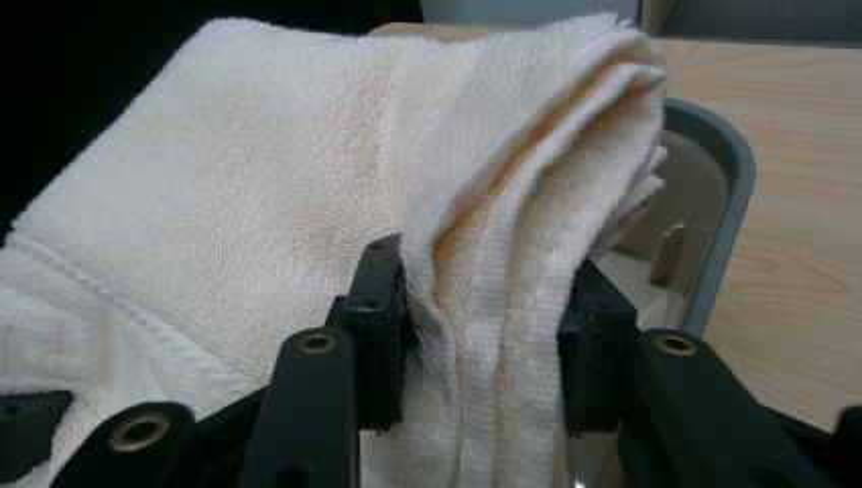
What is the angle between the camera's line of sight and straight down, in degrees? 42
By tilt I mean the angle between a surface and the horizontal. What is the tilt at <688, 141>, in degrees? 78
